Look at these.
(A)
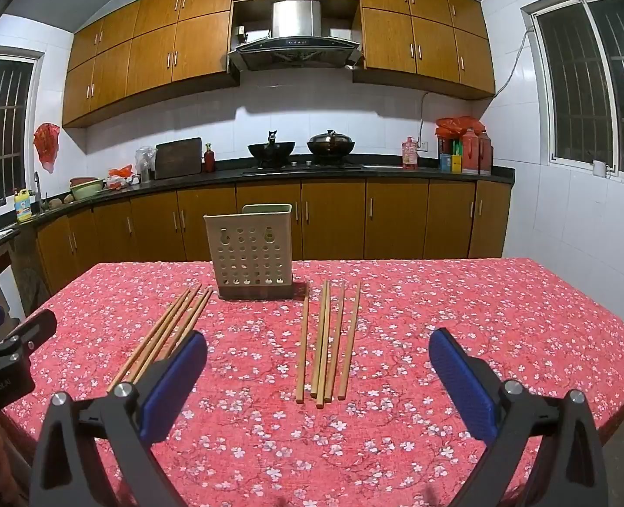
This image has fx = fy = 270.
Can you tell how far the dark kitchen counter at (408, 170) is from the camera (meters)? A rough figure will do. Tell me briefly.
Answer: I'd estimate 1.5 metres.
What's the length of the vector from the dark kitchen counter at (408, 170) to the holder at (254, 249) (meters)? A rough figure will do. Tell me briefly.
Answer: approx 1.4 metres
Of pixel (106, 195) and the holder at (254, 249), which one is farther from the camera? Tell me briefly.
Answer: Pixel (106, 195) is further.
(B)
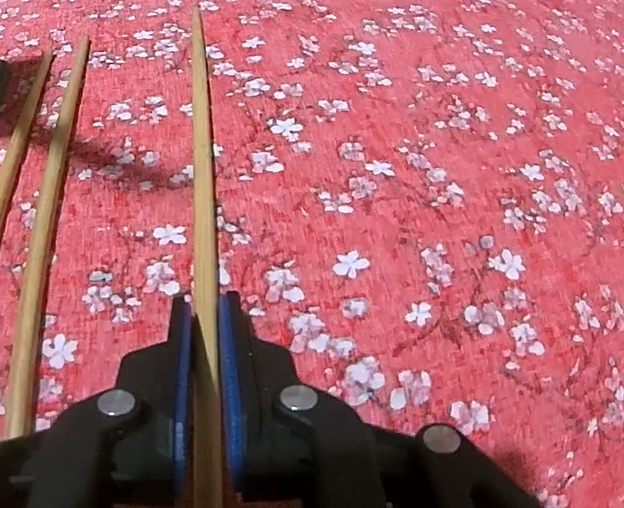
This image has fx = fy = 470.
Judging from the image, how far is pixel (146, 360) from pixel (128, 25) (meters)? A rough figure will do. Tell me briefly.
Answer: About 0.2 metres, straight-line.
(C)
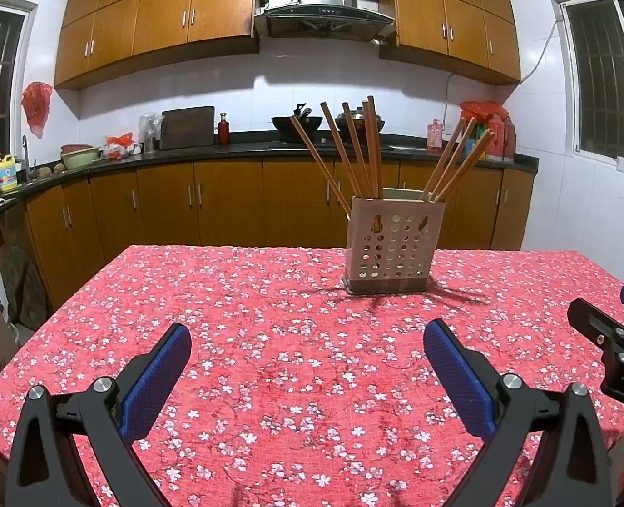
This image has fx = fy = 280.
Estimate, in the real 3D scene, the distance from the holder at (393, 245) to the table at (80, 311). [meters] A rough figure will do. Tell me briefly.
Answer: I'd say 0.5 metres.
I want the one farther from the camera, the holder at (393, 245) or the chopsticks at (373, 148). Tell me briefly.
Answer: The holder lies farther out.
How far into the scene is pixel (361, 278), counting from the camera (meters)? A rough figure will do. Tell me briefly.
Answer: Somewhere near 0.4 metres.
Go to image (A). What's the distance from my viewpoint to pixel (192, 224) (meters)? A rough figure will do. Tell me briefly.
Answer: 1.5 metres, roughly.
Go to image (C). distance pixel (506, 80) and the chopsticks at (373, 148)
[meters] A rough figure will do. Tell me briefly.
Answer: Looks like 2.3 metres.
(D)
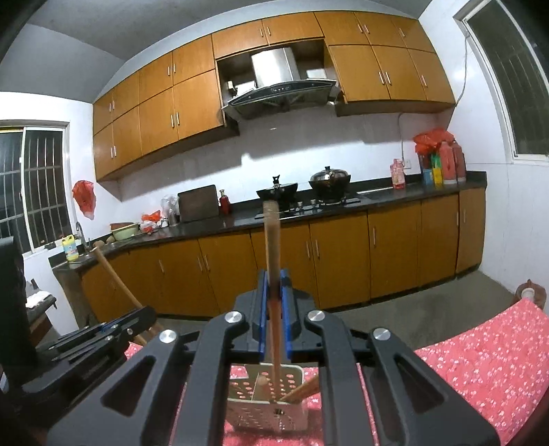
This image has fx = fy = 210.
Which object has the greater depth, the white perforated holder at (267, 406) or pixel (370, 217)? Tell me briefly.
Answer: Pixel (370, 217) is farther.
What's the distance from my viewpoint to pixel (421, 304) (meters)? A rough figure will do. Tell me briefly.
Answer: Estimated at 1.2 metres.
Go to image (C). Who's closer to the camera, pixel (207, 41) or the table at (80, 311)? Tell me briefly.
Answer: Should be the table at (80, 311).
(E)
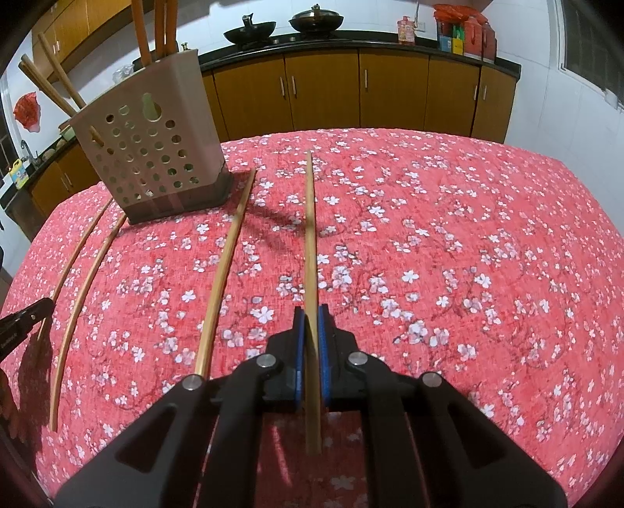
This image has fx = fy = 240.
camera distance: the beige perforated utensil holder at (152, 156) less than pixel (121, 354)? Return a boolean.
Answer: false
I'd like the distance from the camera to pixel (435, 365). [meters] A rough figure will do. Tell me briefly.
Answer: Roughly 0.1 metres.
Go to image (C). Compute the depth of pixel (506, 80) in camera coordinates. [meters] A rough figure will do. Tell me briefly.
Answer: The depth is 1.5 metres.
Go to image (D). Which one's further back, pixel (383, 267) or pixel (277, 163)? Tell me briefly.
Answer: Pixel (277, 163) is more distant.
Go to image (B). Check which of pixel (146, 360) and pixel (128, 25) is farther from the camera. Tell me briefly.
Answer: Pixel (128, 25) sits farther back.
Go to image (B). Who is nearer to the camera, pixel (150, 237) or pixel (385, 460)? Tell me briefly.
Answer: Pretty sure it's pixel (385, 460).
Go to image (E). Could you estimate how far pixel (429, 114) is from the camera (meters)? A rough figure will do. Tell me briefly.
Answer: Roughly 1.1 metres.
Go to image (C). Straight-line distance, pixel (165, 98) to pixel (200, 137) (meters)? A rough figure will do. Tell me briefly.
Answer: My estimate is 0.5 metres.
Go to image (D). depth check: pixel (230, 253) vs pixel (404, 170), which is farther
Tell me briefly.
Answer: It would be pixel (404, 170).
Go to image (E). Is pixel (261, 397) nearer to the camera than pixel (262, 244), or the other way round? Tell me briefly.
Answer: Pixel (261, 397) is in front.
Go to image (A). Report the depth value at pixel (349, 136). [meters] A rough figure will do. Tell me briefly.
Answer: That's 1.9 metres.
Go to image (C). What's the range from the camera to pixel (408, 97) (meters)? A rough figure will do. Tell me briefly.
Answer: About 1.8 metres from the camera.
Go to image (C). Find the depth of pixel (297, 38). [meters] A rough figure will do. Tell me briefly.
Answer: 1.6 metres, roughly.
